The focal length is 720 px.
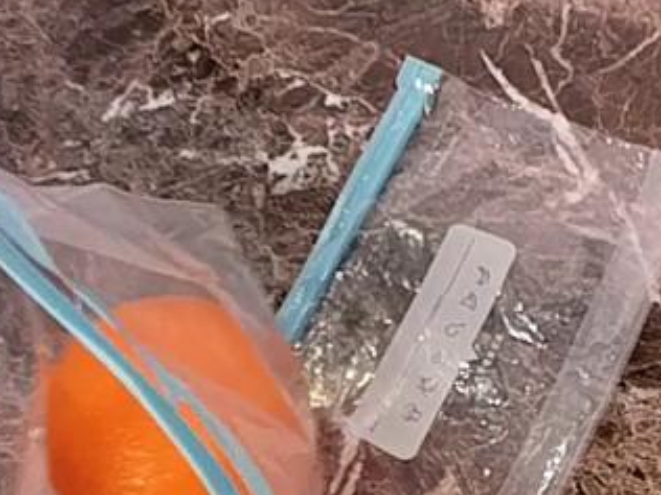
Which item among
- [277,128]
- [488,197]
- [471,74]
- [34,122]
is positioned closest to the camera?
[488,197]

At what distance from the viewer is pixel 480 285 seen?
25.7cm

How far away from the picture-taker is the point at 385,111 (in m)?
0.303

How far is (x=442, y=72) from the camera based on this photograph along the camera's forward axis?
0.939 feet

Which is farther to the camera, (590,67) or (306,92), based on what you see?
(306,92)

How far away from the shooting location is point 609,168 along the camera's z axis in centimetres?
25.9

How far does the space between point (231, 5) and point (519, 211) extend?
0.637 feet

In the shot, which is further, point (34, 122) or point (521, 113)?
point (34, 122)

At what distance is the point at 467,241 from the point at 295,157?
0.087 metres

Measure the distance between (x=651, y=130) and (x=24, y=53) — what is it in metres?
0.361

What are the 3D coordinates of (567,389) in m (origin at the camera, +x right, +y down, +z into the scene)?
(0.082, 0.047, 0.233)

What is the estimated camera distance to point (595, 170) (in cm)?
26.1

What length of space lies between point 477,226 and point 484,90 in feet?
0.205

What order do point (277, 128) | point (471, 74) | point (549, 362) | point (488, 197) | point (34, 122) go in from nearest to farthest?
point (549, 362)
point (488, 197)
point (471, 74)
point (277, 128)
point (34, 122)

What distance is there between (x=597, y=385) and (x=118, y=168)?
242 mm

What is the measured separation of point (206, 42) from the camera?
0.357 metres

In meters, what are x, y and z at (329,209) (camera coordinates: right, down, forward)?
(0.000, -0.015, 0.293)

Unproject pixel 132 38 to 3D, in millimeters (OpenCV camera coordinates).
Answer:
(-109, -118, 380)

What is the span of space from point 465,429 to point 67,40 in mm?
321

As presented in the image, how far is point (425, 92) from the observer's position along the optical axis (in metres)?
0.288

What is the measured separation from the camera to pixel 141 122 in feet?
1.149

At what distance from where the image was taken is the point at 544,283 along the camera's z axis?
0.824 feet

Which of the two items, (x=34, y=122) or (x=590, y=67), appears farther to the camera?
(x=34, y=122)
